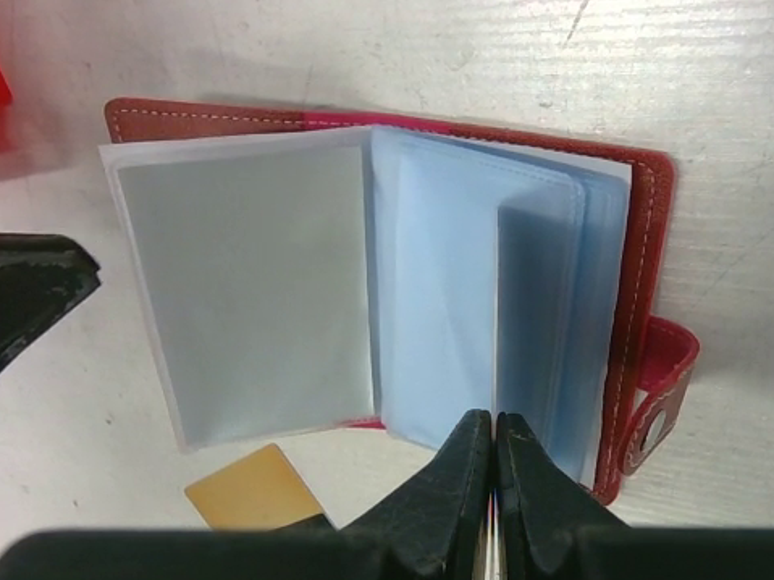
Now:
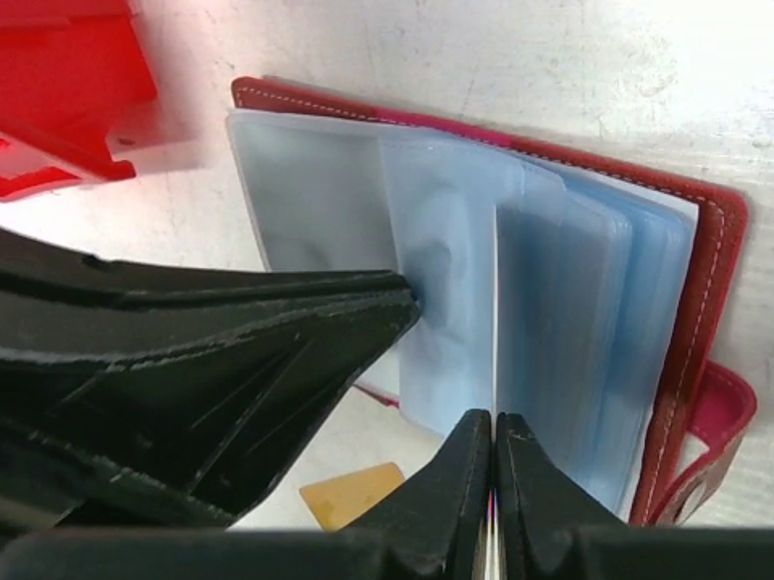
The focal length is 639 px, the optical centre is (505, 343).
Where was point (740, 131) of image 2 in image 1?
[529, 94]
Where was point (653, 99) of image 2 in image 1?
[459, 72]
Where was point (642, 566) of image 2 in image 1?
on the gripper
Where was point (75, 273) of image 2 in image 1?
moved
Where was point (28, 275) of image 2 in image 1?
moved
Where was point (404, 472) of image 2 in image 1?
[284, 452]
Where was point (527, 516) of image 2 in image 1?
on the gripper
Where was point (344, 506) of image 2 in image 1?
[230, 500]
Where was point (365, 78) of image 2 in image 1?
[217, 70]
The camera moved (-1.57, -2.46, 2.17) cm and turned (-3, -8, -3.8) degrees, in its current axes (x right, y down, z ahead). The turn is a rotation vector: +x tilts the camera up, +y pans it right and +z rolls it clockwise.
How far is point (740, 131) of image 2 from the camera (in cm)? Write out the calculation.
Match in image 1: (529, 94)
Lens distortion: small
Corrected for the turn = (529, 94) rotated by (3, 8, 3.8) degrees = (639, 55)
Disparity in x = 639 − 740 = -101 px
Pixels from centre = 639 − 505 = 134 px
Depth = (focal length × move right − pixels from centre × move ahead) ÷ disparity = (639 × (-1.57) − 134 × 2.17) ÷ (-101) = (-1003.23 − 290.78) ÷ (-101) = -1294.01 ÷ (-101) = 12.8 cm
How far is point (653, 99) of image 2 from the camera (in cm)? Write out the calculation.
Match in image 1: (459, 72)
Lens distortion: small
Corrected for the turn = (459, 72) rotated by (3, 8, 3.8) degrees = (568, 32)
Disparity in x = 568 − 653 = -85 px
Pixels from centre = 568 − 505 = 63 px
Depth = (focal length × move right − pixels from centre × move ahead) ÷ disparity = (639 × (-1.57) − 63 × 2.17) ÷ (-85) = (-1003.23 − 136.71) ÷ (-85) = -1139.94 ÷ (-85) = 13.4 cm
